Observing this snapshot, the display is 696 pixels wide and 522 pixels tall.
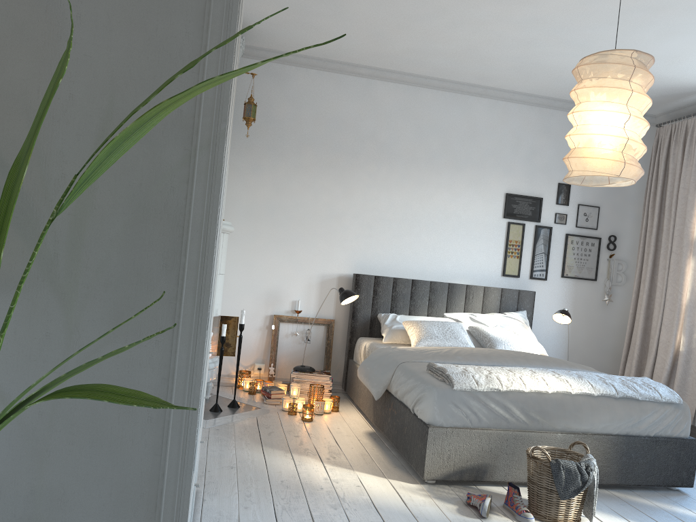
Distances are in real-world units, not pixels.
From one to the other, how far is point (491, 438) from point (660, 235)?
318cm

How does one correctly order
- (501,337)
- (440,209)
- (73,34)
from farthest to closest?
1. (440,209)
2. (501,337)
3. (73,34)

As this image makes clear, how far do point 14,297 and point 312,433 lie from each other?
3099 mm

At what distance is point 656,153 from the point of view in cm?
549

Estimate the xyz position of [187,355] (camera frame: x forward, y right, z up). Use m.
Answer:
(1.38, -0.37, -0.19)

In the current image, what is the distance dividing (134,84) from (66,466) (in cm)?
86

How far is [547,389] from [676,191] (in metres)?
2.86

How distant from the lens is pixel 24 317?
1.31m

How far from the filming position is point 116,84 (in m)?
1.33

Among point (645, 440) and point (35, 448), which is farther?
point (645, 440)

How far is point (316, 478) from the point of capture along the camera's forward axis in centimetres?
310

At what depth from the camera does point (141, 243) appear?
1355 mm

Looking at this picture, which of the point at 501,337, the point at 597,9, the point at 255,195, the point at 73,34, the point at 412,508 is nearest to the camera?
the point at 73,34

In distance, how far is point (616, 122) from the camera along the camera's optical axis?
98.2 inches

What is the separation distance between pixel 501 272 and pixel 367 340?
152 centimetres

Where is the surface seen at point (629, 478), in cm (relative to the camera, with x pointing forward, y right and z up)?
(339, 158, -116)

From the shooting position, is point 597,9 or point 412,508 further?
point 597,9

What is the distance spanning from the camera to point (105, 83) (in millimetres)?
1329

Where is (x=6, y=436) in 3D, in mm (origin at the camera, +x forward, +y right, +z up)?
(1312, -744, -358)

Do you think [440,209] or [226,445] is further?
[440,209]

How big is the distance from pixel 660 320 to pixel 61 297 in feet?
16.6

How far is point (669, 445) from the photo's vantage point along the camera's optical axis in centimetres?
343

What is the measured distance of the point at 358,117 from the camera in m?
5.24
